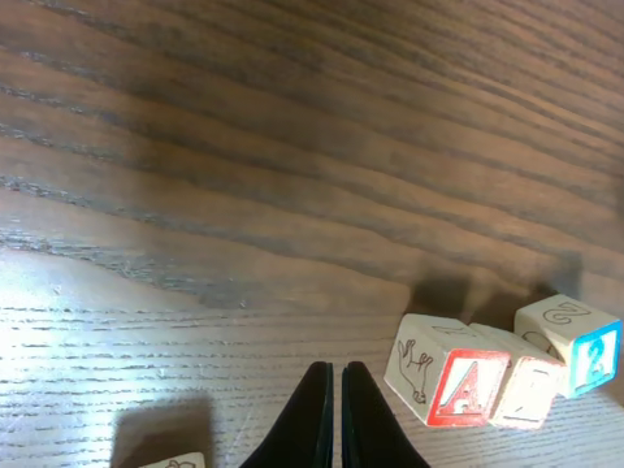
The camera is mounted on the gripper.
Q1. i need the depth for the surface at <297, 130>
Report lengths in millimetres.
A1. 134

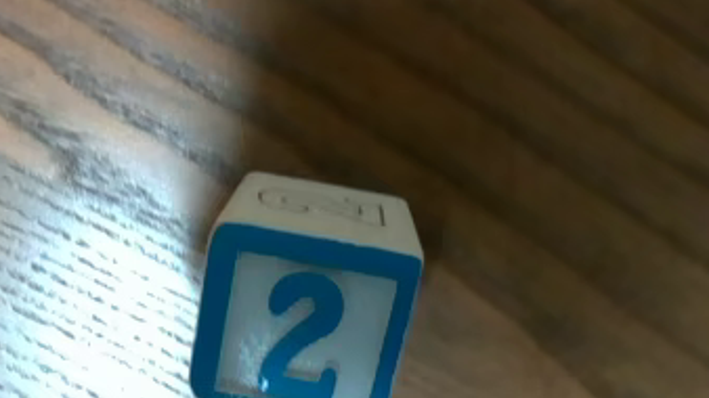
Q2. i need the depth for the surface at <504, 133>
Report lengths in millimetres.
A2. 120

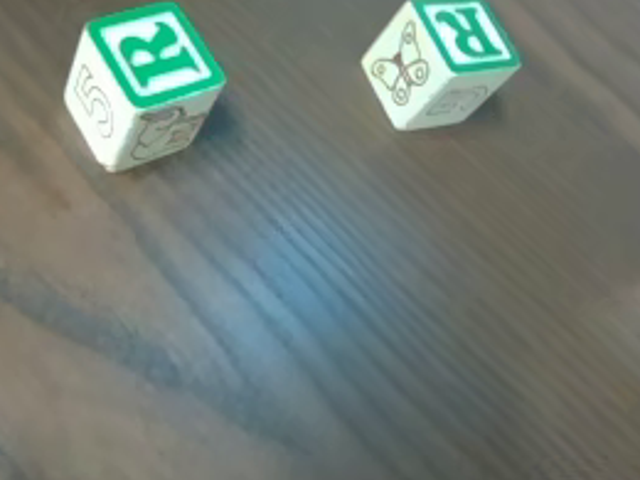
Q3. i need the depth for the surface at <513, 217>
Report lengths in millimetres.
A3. 277

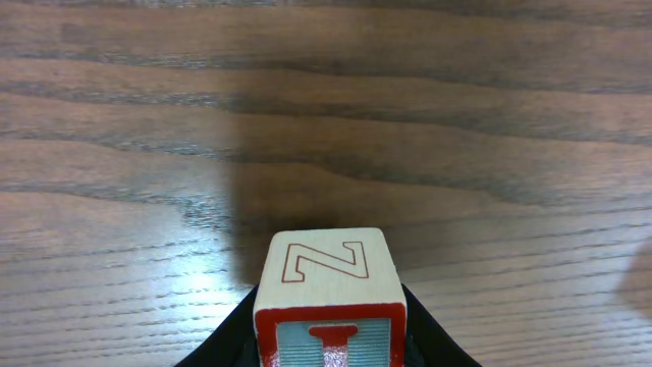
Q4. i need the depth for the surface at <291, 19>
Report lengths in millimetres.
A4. 86

